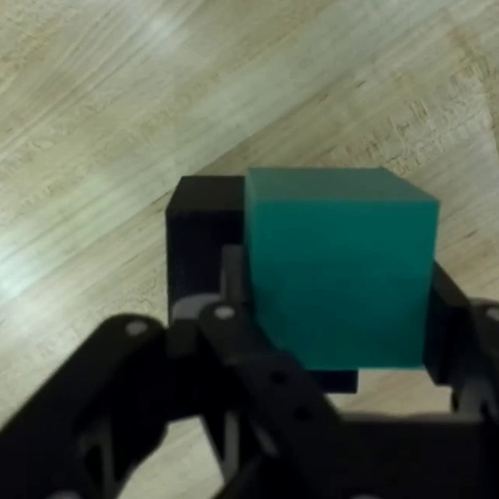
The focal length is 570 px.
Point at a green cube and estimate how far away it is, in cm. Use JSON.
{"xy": [338, 222], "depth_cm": 13.9}
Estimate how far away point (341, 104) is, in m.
0.240
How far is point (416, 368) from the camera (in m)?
0.147
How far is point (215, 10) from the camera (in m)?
0.233
